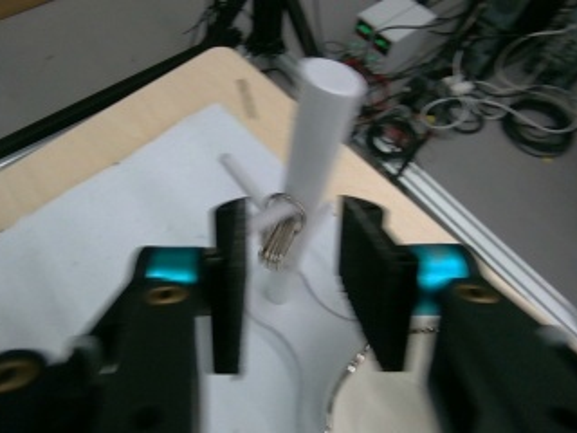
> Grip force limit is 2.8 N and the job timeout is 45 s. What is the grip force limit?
2.8 N
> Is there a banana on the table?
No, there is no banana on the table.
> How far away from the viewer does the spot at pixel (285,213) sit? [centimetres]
18.5
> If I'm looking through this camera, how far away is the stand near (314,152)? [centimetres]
15.8
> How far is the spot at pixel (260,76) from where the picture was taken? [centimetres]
49.8
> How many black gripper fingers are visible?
There are two black gripper fingers.
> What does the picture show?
Two black gripper fingers reach toward a white post with pegs and metal rings hanging on it, on a table with a white covering and cables on the floor behind.
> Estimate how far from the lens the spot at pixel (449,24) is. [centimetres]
149.1
